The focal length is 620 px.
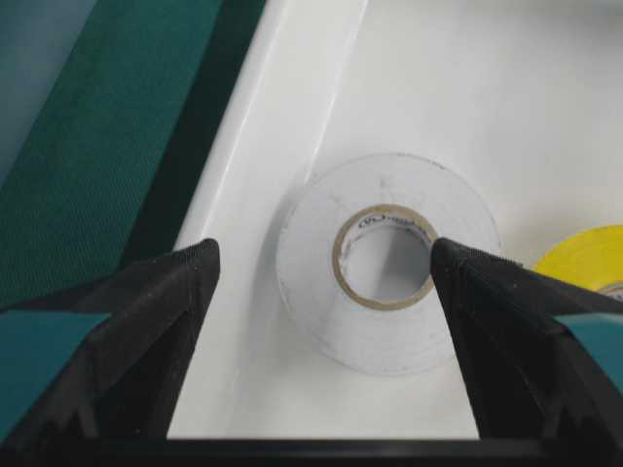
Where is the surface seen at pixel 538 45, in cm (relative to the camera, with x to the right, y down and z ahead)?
(9.5, -7.4, 24.7)

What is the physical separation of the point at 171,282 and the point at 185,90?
148 millimetres

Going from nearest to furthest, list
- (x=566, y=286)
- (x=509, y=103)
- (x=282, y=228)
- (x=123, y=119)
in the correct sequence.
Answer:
(x=566, y=286) → (x=282, y=228) → (x=509, y=103) → (x=123, y=119)

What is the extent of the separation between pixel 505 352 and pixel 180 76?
0.198 m

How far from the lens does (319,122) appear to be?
24.6 centimetres

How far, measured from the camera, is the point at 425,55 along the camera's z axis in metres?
0.252

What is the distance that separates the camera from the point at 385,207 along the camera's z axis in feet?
0.702

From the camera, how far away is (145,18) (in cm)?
27.5

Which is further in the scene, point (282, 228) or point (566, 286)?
point (282, 228)

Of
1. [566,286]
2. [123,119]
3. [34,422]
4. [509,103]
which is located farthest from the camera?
[123,119]

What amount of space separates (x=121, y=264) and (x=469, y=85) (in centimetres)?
15.6

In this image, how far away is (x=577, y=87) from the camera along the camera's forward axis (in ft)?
0.789

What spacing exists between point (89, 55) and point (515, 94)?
0.182 m

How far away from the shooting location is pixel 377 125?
0.807 feet

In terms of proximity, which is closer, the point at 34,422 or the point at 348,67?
the point at 34,422

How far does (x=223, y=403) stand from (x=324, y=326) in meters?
0.049

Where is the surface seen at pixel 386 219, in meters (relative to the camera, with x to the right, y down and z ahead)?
(0.031, -0.003, 0.220)

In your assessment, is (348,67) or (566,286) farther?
(348,67)

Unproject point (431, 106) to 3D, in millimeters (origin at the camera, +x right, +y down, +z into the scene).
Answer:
(52, -49, 246)

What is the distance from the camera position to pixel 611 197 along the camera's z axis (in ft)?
0.746

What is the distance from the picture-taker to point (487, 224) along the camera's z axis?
0.207 metres

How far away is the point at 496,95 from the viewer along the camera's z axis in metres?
0.243

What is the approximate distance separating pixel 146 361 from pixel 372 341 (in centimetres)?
8.8
